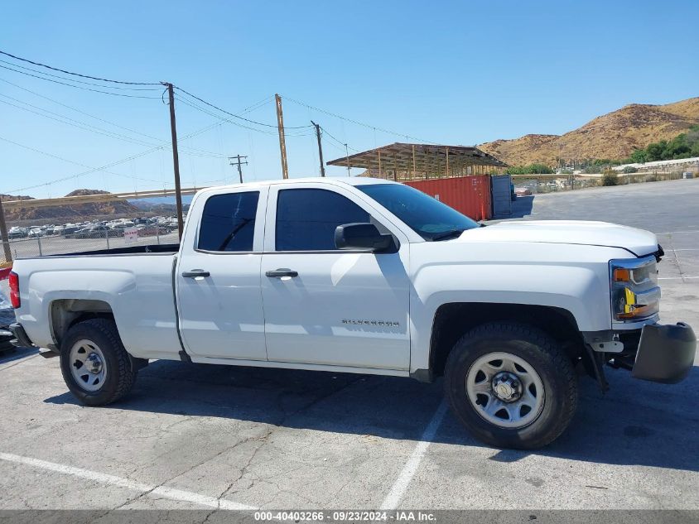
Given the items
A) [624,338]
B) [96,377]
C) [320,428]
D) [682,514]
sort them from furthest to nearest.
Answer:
[96,377], [320,428], [624,338], [682,514]

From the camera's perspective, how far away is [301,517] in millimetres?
3389

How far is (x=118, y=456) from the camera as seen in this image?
14.5 feet

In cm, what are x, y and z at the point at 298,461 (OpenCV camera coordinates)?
(-35, 138, 412)

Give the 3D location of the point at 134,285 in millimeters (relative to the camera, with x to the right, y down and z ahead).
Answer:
(-1875, 202, 5194)

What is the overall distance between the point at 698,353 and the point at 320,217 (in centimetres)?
404

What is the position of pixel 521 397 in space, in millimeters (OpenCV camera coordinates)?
(1148, 907, 3979)

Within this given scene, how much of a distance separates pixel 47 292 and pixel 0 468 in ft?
5.84

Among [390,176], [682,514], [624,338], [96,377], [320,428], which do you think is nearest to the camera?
[682,514]

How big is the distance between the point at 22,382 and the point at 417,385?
14.6 ft

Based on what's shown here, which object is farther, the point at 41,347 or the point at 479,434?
the point at 41,347

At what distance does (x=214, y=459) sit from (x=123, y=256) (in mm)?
2119

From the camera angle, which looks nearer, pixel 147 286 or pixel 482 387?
pixel 482 387

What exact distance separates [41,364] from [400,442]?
5270mm

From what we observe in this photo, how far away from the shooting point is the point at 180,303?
16.4ft

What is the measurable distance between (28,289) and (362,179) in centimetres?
342

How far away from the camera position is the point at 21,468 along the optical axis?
14.2 ft

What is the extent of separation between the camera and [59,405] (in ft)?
18.9

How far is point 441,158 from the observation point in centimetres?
4497

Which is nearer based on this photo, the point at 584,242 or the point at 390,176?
the point at 584,242

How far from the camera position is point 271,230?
4781mm

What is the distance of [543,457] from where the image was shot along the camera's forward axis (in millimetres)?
3915

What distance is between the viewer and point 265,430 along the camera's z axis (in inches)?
186
